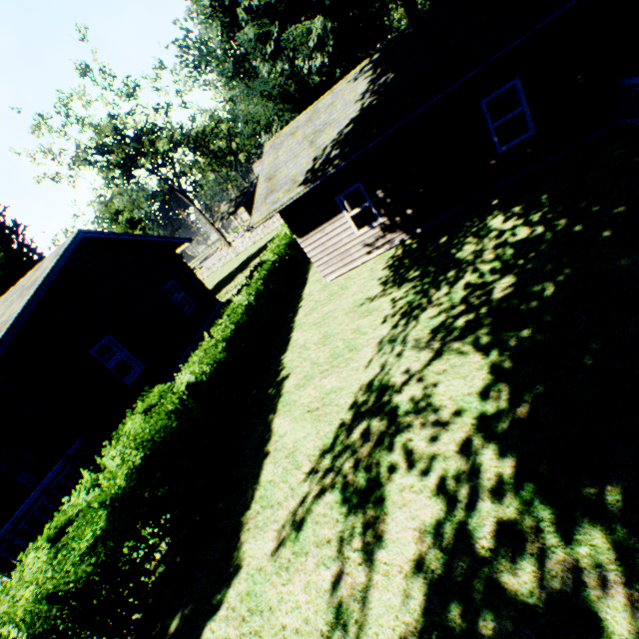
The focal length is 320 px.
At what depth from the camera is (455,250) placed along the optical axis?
9.02m

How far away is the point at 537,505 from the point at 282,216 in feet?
36.1

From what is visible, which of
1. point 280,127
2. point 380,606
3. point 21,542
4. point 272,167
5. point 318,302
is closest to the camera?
point 380,606

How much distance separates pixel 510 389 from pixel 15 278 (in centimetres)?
2740

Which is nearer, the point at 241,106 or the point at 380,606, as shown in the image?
the point at 380,606

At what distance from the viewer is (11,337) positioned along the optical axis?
765cm

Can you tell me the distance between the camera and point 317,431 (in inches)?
256

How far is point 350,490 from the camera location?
4980 millimetres

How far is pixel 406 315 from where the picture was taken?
311 inches

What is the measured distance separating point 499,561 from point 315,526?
2.56 meters

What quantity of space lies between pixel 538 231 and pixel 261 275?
9.79m

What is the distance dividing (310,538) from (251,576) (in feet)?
3.60

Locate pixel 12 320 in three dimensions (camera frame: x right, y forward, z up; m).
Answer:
(-7.54, 7.85, -0.04)

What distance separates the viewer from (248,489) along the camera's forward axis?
20.9 feet

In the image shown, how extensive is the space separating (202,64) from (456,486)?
30066 mm

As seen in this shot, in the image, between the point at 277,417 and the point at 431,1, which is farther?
the point at 431,1

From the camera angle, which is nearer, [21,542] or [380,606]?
[380,606]

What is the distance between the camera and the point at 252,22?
17.8 meters

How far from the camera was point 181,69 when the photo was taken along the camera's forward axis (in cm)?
2369

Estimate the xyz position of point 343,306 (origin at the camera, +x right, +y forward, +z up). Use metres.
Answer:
(0.80, 10.48, 0.44)

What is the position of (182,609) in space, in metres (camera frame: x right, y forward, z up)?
(-2.19, 5.09, -4.62)

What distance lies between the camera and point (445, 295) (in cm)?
759

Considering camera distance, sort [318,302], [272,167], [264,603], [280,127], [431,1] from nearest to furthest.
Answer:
[264,603] < [318,302] < [272,167] < [431,1] < [280,127]
